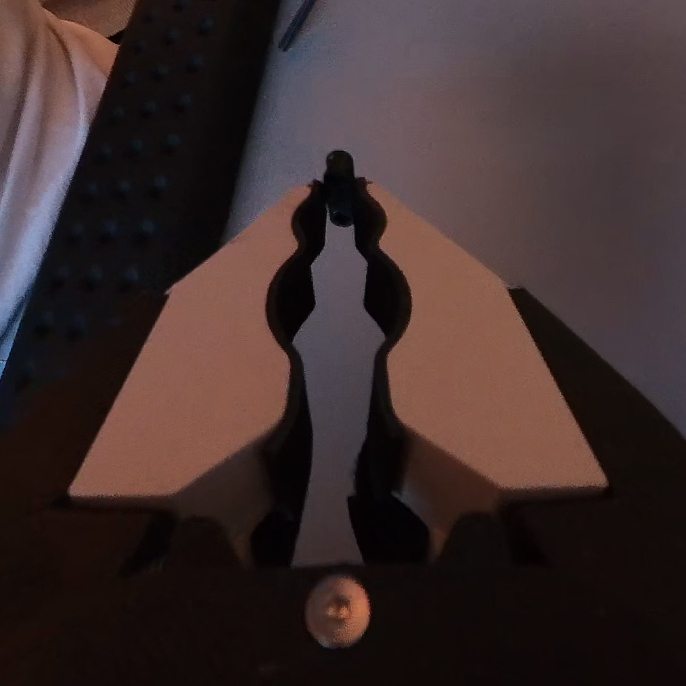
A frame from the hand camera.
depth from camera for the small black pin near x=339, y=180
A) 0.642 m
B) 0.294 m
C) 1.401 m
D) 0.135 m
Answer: D
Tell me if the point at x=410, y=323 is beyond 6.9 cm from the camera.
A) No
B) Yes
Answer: B
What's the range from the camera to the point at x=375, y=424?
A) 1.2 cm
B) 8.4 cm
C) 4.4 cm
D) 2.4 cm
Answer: B
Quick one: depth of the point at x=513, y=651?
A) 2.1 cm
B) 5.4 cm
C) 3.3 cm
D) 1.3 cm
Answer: B
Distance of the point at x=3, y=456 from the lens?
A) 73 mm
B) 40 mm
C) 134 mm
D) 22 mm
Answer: A
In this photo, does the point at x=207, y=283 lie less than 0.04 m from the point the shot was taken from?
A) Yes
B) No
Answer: B
